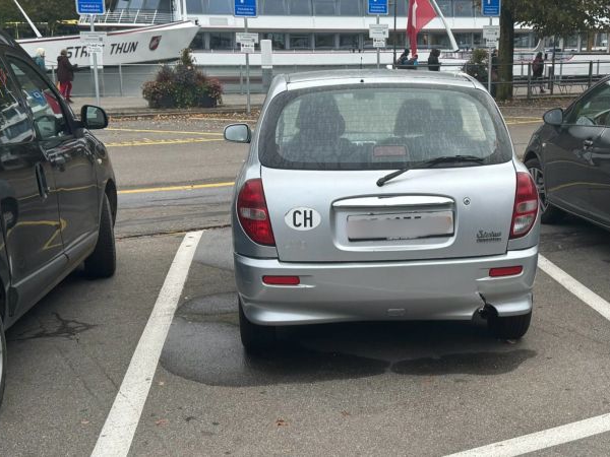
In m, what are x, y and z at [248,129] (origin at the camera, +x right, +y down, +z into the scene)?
(-0.39, -0.68, 5.93)

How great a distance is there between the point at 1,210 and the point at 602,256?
485cm

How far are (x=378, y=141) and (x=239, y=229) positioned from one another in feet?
2.82

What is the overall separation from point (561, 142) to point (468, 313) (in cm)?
356

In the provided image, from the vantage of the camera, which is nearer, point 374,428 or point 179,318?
point 374,428

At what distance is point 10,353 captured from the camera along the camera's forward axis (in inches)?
195

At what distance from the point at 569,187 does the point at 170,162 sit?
308 inches

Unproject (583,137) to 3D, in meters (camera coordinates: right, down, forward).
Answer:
(2.31, -0.75, 7.10)

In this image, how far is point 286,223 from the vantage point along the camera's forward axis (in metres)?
4.26

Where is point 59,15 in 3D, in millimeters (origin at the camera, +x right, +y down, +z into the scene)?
(-16842, -14614, 59298)

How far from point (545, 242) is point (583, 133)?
1.04 m

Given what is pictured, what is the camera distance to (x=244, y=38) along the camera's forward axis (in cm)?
2311

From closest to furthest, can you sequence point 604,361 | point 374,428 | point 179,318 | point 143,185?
1. point 374,428
2. point 604,361
3. point 179,318
4. point 143,185

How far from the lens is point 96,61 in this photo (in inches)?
934

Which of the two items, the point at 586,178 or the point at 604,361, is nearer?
the point at 604,361

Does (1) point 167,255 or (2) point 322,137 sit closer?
(2) point 322,137

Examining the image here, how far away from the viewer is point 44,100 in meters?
5.64

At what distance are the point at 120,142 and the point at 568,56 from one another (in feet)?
111

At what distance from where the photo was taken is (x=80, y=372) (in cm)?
464

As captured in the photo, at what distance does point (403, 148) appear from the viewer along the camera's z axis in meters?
4.47

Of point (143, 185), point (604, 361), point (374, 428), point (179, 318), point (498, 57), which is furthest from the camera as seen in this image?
point (498, 57)

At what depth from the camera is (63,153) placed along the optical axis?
5.45 metres

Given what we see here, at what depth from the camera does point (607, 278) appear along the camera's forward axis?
6.37 m
